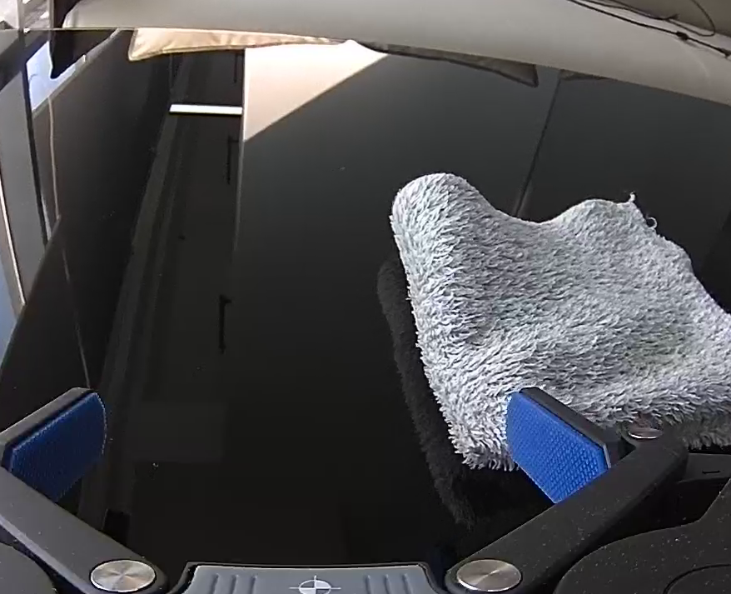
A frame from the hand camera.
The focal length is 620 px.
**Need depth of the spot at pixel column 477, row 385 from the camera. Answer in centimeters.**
Approximately 18.7 centimeters.

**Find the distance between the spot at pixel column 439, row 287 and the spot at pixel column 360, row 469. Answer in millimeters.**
Approximately 70 millimeters.

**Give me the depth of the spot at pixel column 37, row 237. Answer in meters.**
Approximately 0.254 meters.

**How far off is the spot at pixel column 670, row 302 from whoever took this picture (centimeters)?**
Approximately 24.7 centimeters.

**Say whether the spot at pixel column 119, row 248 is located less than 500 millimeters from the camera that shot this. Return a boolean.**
True

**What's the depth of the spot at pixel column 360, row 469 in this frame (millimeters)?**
Approximately 189 millimeters.

